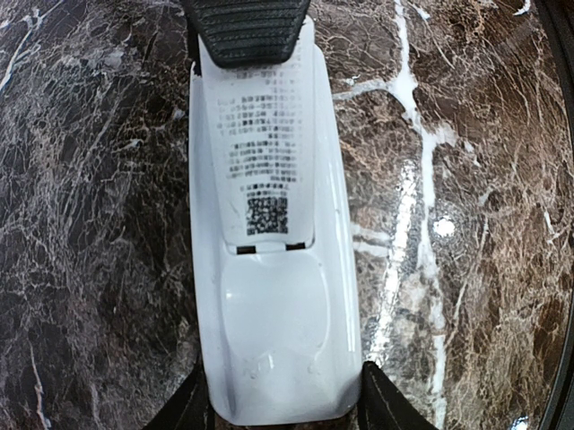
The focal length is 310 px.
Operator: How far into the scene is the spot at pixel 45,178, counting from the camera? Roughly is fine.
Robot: Approximately 108 millimeters.
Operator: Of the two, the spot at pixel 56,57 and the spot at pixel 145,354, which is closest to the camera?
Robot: Going with the spot at pixel 145,354.
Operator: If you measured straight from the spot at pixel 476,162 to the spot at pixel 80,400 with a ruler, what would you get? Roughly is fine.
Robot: About 193 millimeters.
